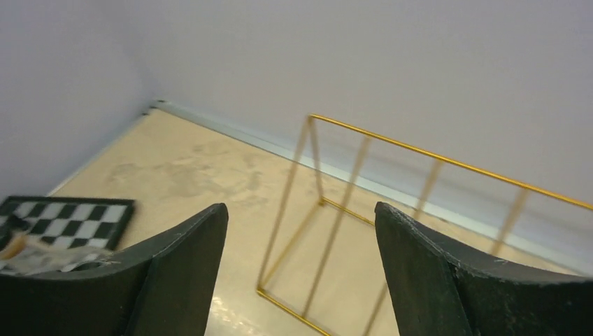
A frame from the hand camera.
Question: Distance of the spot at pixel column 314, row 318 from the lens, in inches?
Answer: 17.2in.

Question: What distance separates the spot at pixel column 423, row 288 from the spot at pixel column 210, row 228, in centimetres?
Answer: 7.6cm.

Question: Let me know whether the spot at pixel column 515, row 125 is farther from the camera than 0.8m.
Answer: No.

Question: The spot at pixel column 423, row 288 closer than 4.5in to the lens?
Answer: Yes.

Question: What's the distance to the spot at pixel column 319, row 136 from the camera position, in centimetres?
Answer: 57.9cm.

